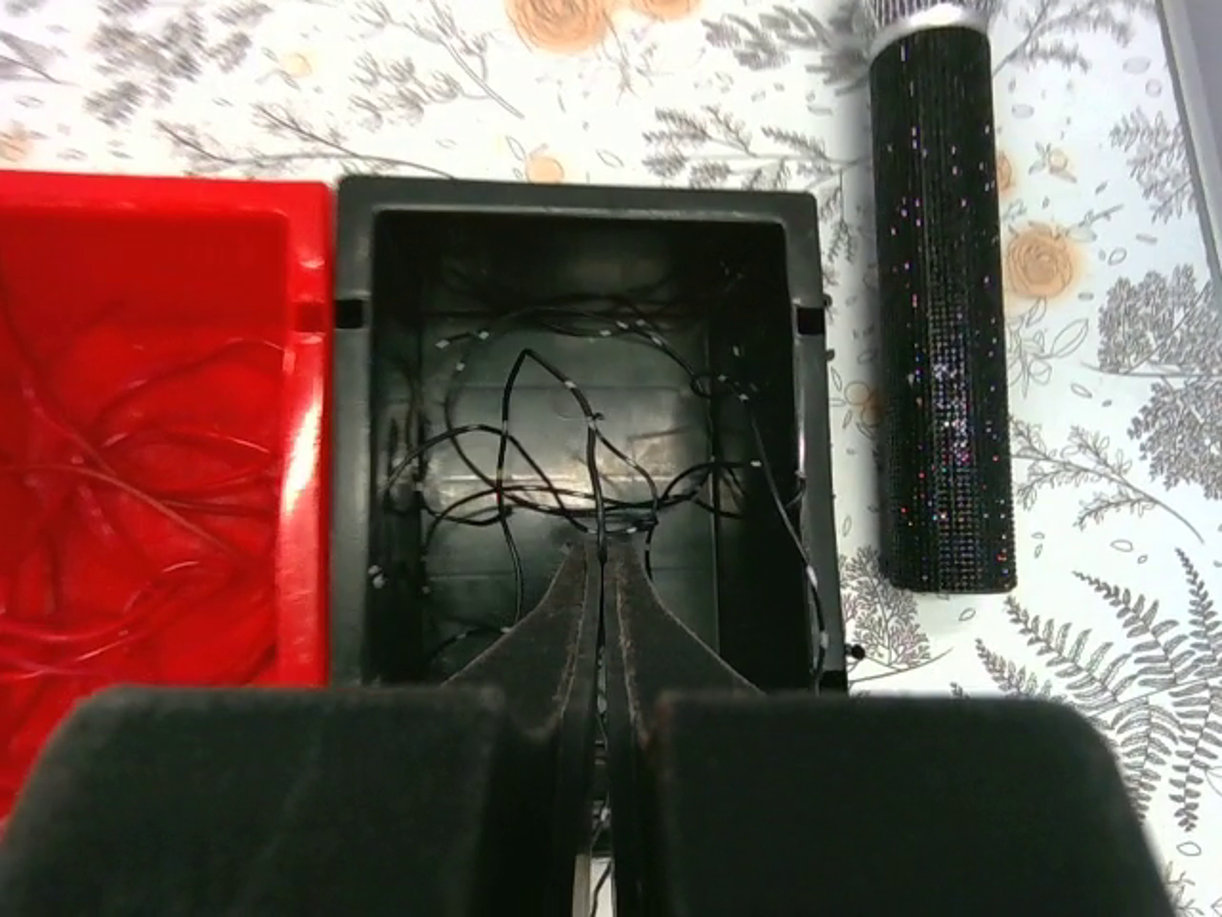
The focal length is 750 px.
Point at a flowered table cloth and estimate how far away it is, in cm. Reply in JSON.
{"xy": [715, 94], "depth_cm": 27.7}
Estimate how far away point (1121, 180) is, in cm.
29.3
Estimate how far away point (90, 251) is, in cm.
18.9
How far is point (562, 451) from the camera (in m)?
0.253
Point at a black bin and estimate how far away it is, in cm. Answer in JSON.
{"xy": [673, 304], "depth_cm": 24.4}
